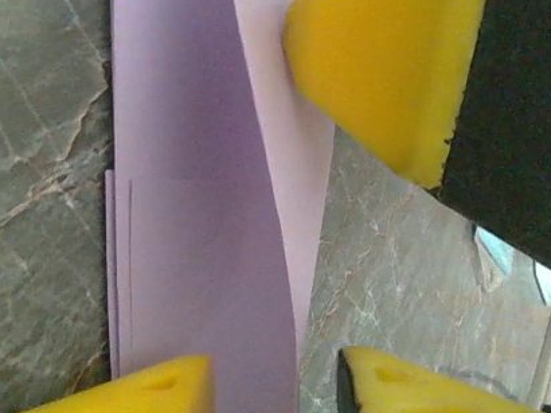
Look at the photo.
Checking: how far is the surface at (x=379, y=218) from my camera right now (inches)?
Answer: 7.4 inches
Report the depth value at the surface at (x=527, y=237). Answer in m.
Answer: 0.073 metres
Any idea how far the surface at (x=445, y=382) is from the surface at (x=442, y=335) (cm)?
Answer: 18.0 centimetres
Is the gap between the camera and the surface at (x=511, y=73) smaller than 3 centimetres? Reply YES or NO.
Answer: NO
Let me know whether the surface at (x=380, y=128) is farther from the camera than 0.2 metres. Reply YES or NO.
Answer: NO
